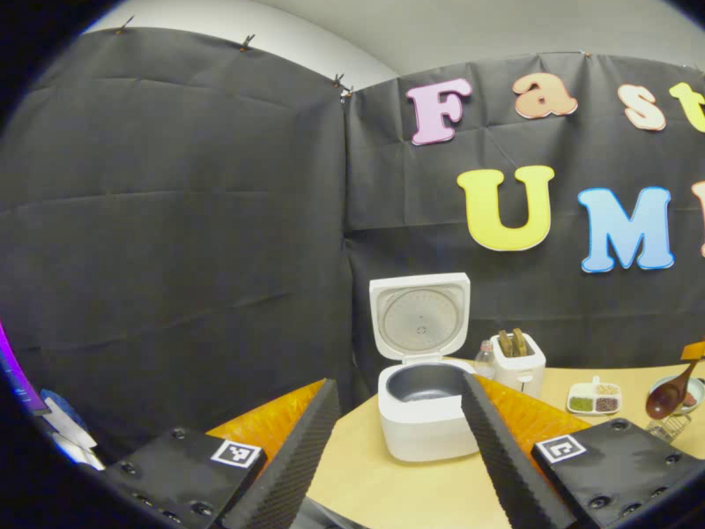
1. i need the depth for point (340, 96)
It's about 1247 mm away.
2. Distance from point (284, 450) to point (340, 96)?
About 1591 mm.
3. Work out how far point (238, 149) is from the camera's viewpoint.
Maybe 855 mm.
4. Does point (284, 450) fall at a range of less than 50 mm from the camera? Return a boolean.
False
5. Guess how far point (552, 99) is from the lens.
665 mm or so.
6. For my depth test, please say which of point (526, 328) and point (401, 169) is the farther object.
Point (401, 169), it's more distant.
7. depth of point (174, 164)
I'd say 687 mm.
